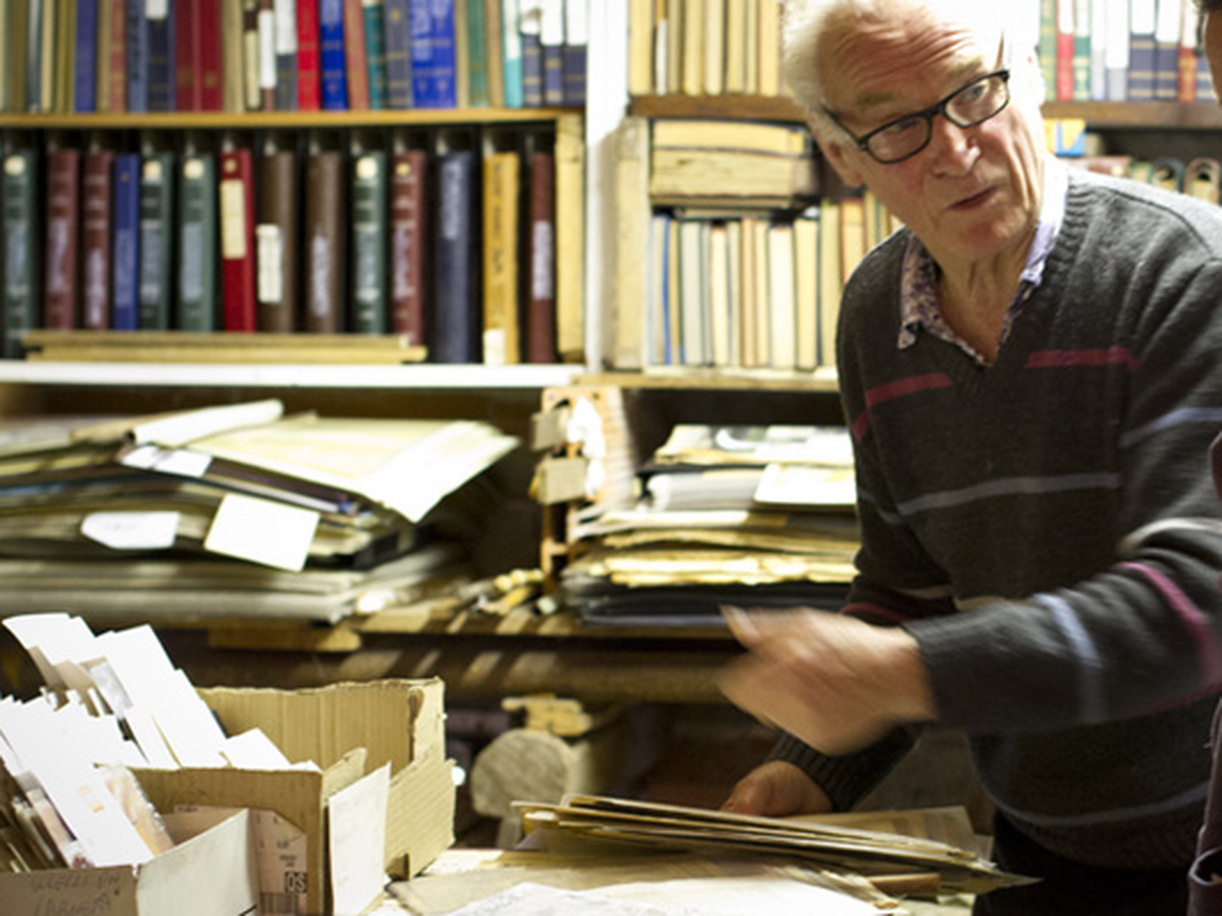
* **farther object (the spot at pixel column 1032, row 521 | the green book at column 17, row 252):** The green book at column 17, row 252
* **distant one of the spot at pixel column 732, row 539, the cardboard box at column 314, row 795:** The spot at pixel column 732, row 539
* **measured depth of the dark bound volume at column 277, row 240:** 9.0 feet
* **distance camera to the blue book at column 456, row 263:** 8.9 feet
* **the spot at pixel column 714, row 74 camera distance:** 8.7 feet
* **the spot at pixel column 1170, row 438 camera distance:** 5.8 feet
